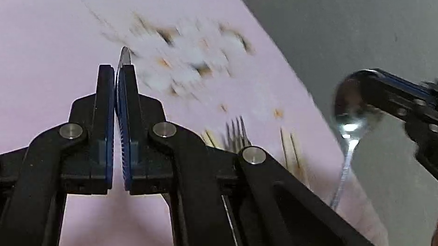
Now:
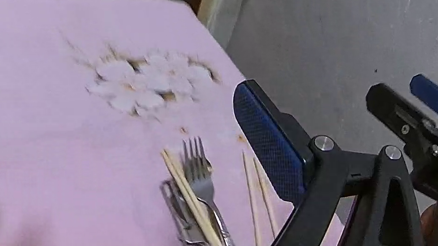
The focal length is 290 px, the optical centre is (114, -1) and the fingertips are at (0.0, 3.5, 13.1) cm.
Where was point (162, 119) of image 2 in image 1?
[200, 97]
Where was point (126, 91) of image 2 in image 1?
[161, 67]
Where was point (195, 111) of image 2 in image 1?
[232, 87]
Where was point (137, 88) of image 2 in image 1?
[171, 63]
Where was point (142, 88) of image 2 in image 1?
[176, 62]
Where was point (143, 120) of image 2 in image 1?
[182, 99]
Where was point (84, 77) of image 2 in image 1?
[116, 53]
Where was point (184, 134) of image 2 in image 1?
[224, 112]
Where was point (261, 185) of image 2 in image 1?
[298, 162]
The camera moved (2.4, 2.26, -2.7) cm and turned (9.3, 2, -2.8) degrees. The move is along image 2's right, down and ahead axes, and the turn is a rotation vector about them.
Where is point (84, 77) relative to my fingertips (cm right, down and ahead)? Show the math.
Match in image 1: (116, 53)
Lens distortion: small
Corrected for the turn = (116, 53) rotated by (-9.3, -2, 2.8) degrees = (102, 103)
Shift in y = 103 - 77 = 26 px
Pixels from centre = 103 - (-1) = 104 px
Depth = (focal length × move down - pixels from centre × move ahead) / shift = (290 × 2.26 - 104 × (-2.7)) / 26 = (655.4 - (-280.8)) / 26 = 936.2 / 26 = 36.0 cm
Right of the camera ≈ -3.9 cm
Down from the camera ≈ 9.9 cm
From the fingertips = (right, down, depth) - fingertips = (-3.9, 9.9, 36.0) - (0.0, 3.5, 13.1) = (-3.9, 6.4, 22.9) cm
Would closing now pinch that exact spot? no
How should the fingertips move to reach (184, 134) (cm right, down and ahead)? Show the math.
Match in image 1: (224, 112)
Lens distortion: large, but it has little effect on this depth
Corrected for the turn = (224, 112) rotated by (-9.3, -2, 2.8) degrees = (214, 174)
Shift in y = 174 - 134 = 40 px
Pixels from centre = 174 - (-1) = 175 px
Depth = (focal length × move down - pixels from centre × move ahead) / shift = (290 × 2.26 - 175 × (-2.7)) / 40 = (655.4 - (-472.5)) / 40 = 1127.9 / 40 = 28.2 cm
Right of the camera ≈ 7.5 cm
Down from the camera ≈ 14.4 cm
From the fingertips = (right, down, depth) - fingertips = (7.5, 14.4, 28.2) - (0.0, 3.5, 13.1) = (7.5, 10.9, 15.1) cm
Would closing now pinch that exact spot? no
